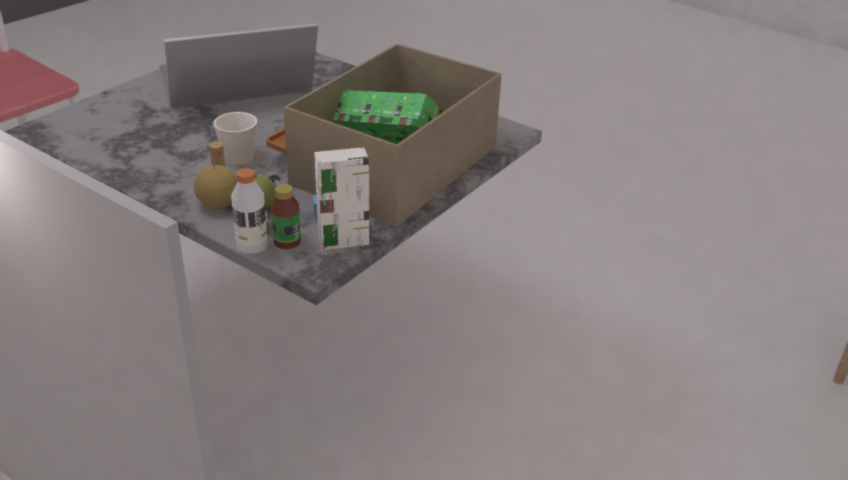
closest between the cup @ [237, 136] and the bottle @ [249, 213] ... The bottle
farther from camera (point [455, 147] vs point [733, 390]) ... Point [733, 390]
point [230, 128] or point [317, 374] in front ... Point [230, 128]
